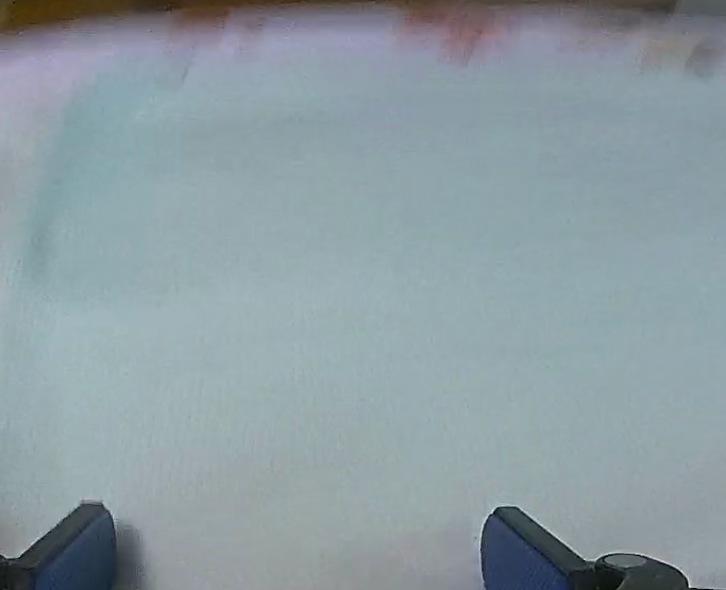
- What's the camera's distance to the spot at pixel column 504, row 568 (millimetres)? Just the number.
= 138
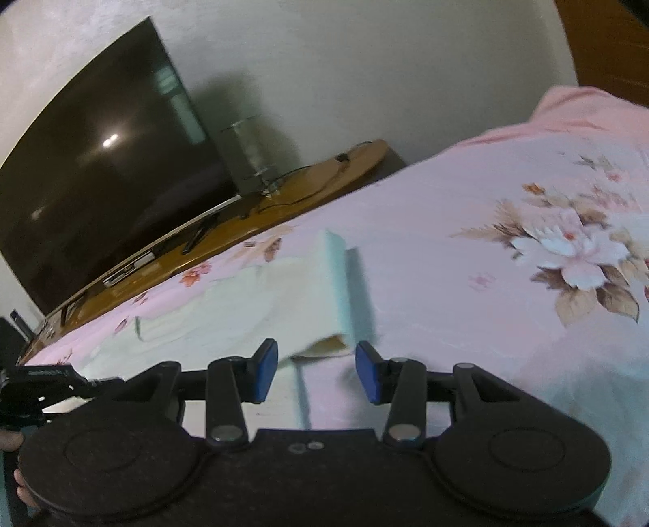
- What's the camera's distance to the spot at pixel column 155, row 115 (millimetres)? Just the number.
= 710
